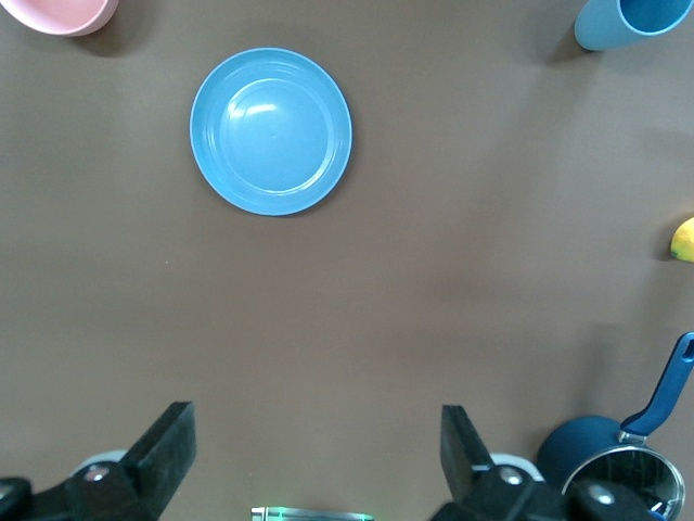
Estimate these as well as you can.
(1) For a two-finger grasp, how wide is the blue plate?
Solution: 8.0 in
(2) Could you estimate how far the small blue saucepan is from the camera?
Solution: 22.1 in
